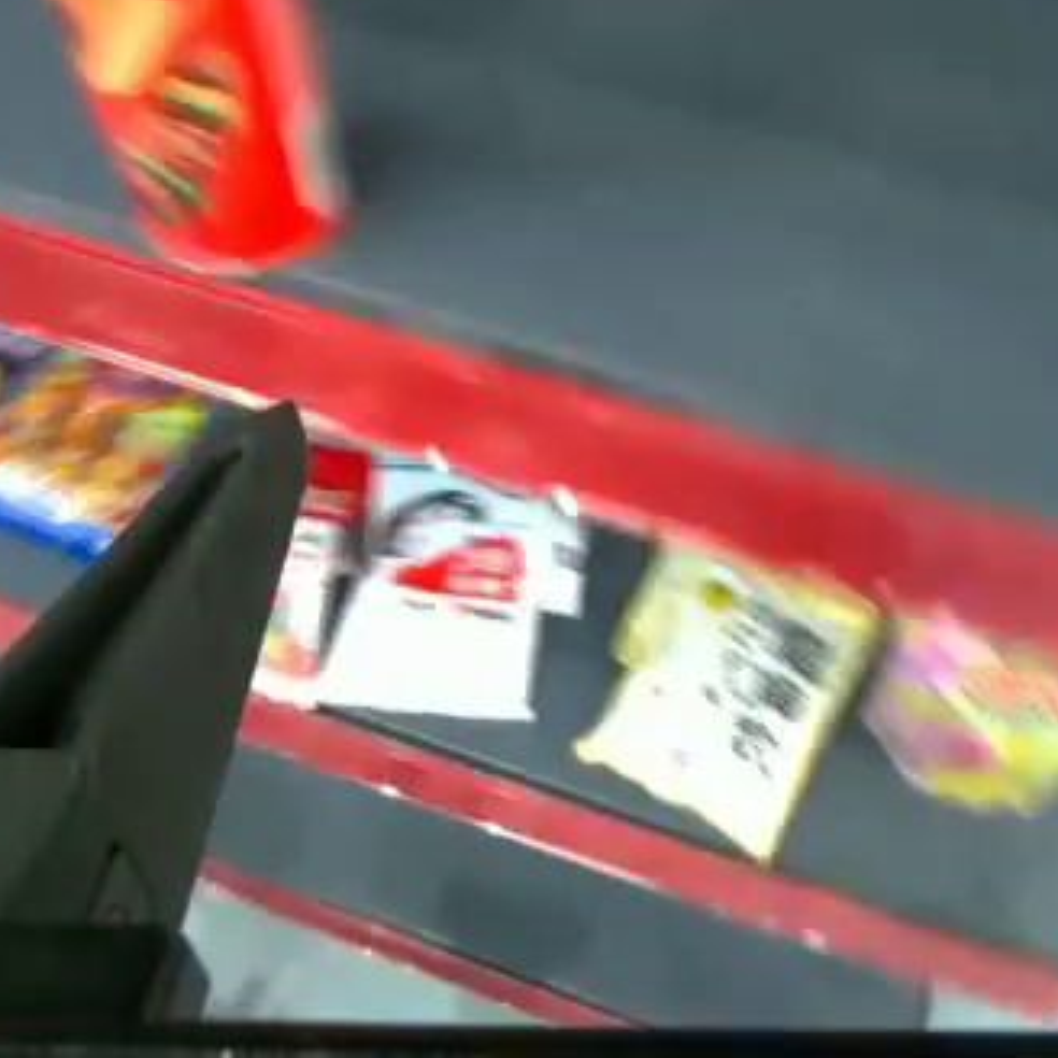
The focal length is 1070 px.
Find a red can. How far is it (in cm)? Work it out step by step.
Pixel: (179, 75)
Opposite edges: (85, 95), (313, 37)
Span in the image = √((313 − 85)² + (95 − 37)²) = 235 px
True span ≈ 6.1 cm
Depth = focal length × true span ÷ span in the image = 1070 × 6.1 ÷ 235 = 27.8 cm
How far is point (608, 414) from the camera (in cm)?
31.5
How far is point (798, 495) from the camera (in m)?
0.31
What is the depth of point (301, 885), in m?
1.05
